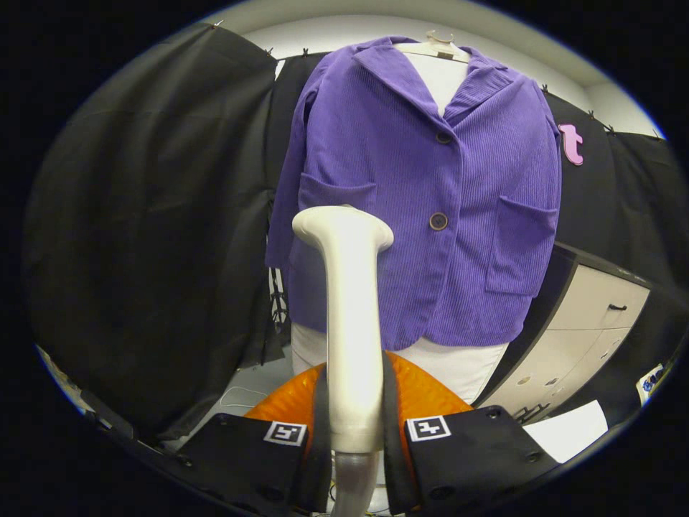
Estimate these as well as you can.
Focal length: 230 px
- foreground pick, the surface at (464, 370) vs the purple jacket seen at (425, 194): the purple jacket seen at (425, 194)
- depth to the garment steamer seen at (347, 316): 12.3 cm
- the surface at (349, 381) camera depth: 9.7 cm
